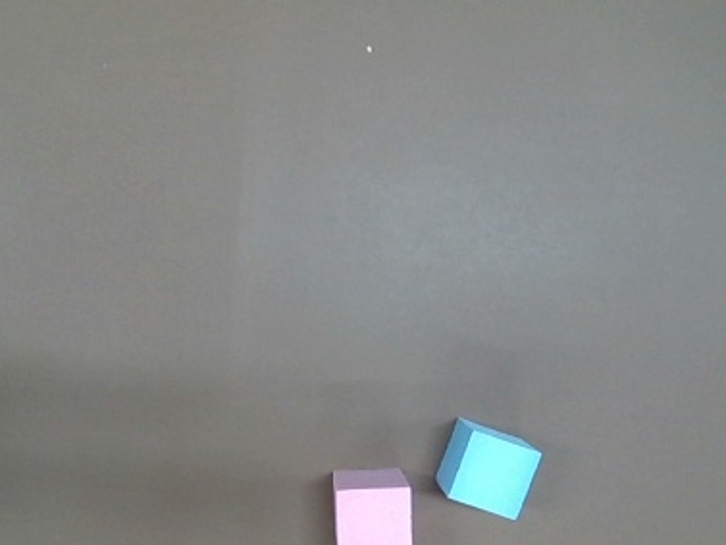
(1) Measure the light blue block located at (490, 465) to the pink block located at (370, 497), straight line.
Solution: 10.0 centimeters
(2) How wide does the light blue block located at (490, 465) measure?
Solution: 7.2 centimeters
